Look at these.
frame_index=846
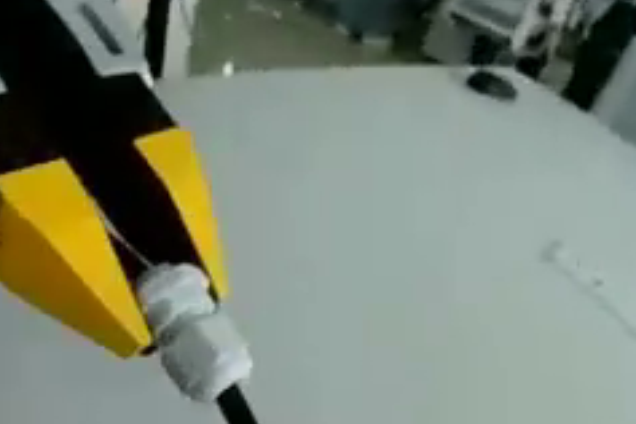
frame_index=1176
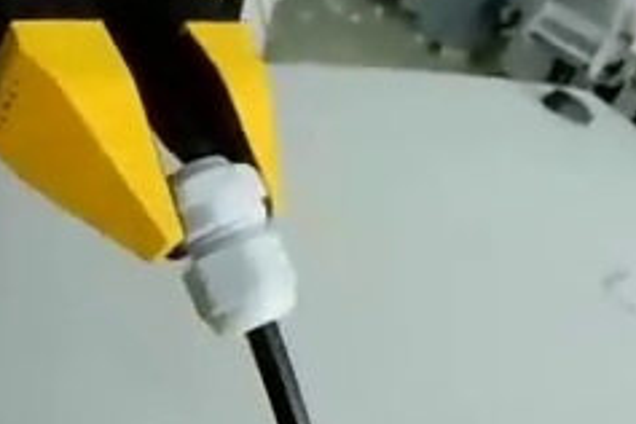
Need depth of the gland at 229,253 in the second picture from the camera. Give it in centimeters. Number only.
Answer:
10.1
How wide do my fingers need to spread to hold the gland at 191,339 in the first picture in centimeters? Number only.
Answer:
1.8
